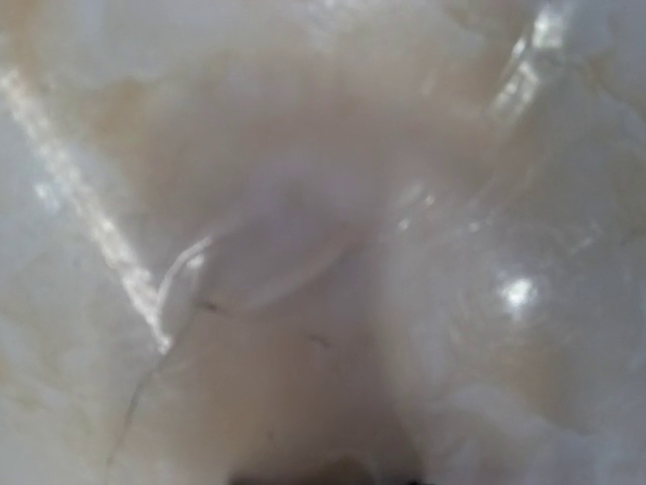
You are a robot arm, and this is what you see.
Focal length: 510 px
The estimated depth of pixel (458,29) from the camera is 2.8 in.
From the viewpoint of this photo, pixel (204,400) is 3.5 in away.
Pixel (446,58) lies at roughly 2.8 in from the camera.
The camera is separated from pixel (361,79) by 2.9 in.
The distance between the lens and pixel (450,178) is 3.0 in.
